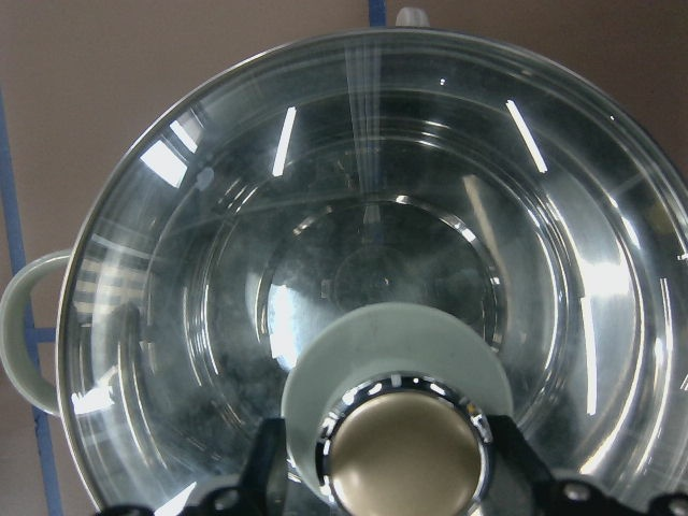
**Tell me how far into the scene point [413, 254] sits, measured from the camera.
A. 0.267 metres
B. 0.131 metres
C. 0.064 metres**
A.

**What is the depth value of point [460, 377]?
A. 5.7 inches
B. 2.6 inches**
A.

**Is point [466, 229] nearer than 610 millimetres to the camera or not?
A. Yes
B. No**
A.

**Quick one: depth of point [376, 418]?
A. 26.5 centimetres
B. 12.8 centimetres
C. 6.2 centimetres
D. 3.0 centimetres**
B.

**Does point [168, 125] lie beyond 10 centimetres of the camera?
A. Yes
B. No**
A.

